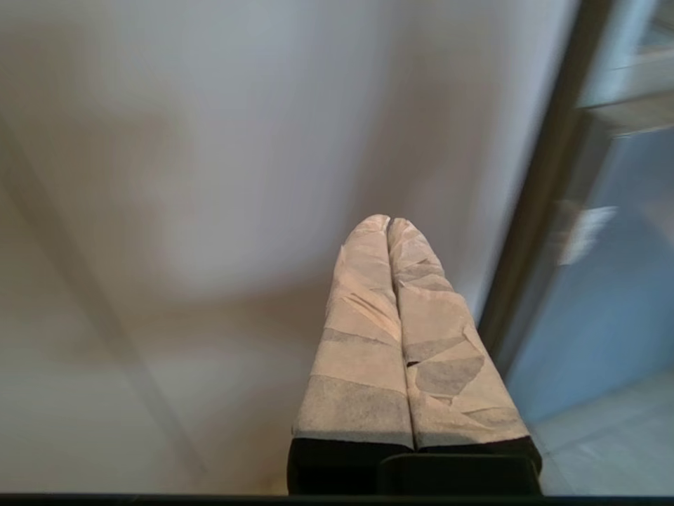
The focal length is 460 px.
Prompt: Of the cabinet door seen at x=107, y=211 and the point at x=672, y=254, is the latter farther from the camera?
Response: yes

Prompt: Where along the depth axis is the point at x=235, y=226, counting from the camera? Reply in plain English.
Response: The depth at the point at x=235, y=226 is 49.8 cm.

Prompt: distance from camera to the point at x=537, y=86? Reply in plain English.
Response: From the viewpoint of this photo, the point at x=537, y=86 is 49.5 cm away.

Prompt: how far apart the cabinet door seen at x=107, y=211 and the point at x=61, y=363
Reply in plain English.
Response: The 3D distance between the cabinet door seen at x=107, y=211 and the point at x=61, y=363 comes to 23.5 cm.

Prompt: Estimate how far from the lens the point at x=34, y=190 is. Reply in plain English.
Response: The point at x=34, y=190 has a depth from the camera of 40.2 cm.

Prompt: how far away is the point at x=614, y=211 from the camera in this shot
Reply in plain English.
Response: From the lens, the point at x=614, y=211 is about 55.1 cm away.

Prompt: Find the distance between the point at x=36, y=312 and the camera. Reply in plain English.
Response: The depth at the point at x=36, y=312 is 49.2 cm.

